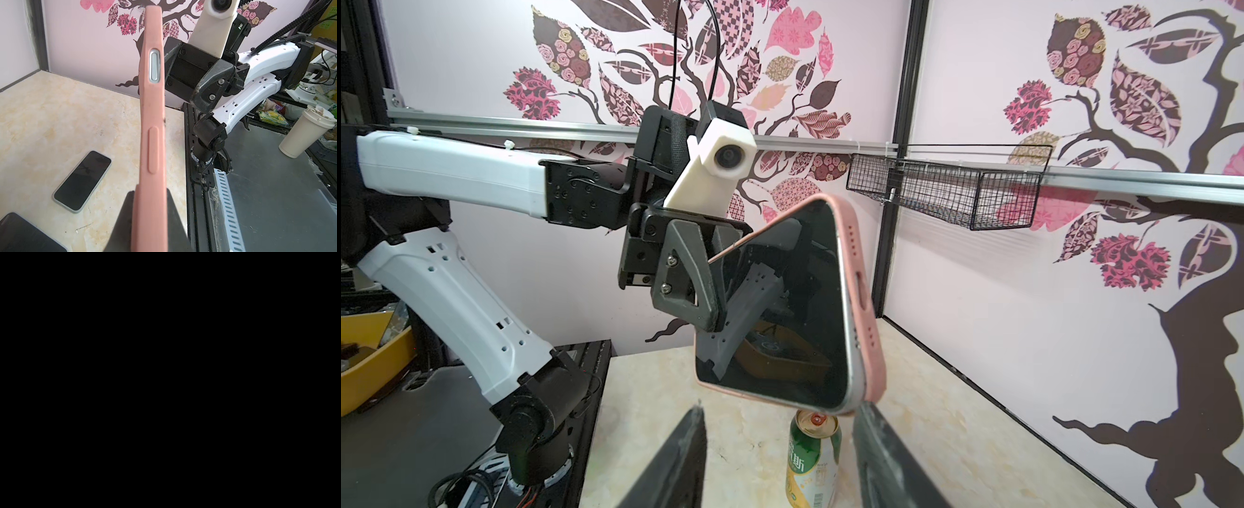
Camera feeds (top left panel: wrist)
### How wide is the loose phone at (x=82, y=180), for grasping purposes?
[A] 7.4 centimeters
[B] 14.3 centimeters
A

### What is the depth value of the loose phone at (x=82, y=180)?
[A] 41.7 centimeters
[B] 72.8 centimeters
A

